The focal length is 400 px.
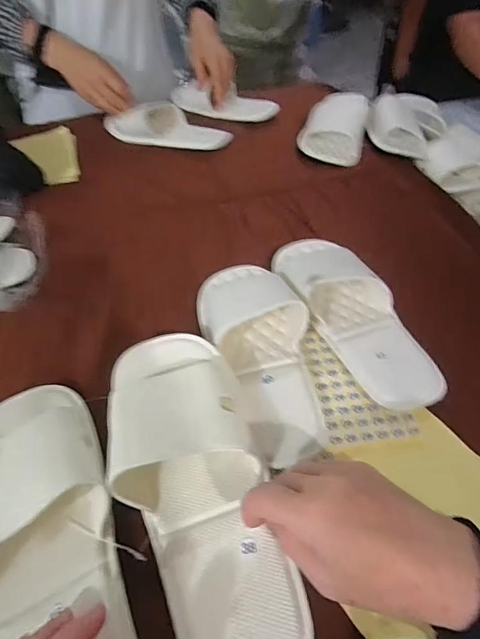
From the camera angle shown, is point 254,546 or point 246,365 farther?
point 246,365

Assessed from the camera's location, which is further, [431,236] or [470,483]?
[431,236]

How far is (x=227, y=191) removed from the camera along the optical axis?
602 millimetres

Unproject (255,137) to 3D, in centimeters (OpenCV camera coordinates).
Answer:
(2.8, -33.0, 72.3)

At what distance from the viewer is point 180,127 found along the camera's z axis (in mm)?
721

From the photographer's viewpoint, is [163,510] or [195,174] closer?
[163,510]

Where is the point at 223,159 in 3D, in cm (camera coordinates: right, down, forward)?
(-2.7, -27.2, 67.7)

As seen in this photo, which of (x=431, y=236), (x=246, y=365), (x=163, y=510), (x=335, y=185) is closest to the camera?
(x=163, y=510)

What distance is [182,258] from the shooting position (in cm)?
51.6

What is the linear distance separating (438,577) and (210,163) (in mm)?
632

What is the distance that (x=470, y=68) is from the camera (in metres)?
1.052

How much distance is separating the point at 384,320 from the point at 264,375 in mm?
149

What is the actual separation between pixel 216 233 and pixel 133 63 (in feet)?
1.614

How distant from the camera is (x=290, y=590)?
0.277 metres

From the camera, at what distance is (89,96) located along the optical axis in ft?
2.336

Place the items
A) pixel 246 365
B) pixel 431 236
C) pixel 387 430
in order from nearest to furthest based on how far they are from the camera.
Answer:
pixel 387 430 → pixel 246 365 → pixel 431 236

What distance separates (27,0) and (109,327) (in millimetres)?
645

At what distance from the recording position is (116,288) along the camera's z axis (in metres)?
0.489

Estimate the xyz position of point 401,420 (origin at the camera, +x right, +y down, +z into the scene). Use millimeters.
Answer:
(148, 92, 365)

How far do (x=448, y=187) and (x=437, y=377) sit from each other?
1.581ft

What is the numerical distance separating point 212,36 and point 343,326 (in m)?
0.644

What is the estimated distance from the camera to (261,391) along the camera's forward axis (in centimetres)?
36.8

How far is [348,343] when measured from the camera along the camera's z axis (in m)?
0.410
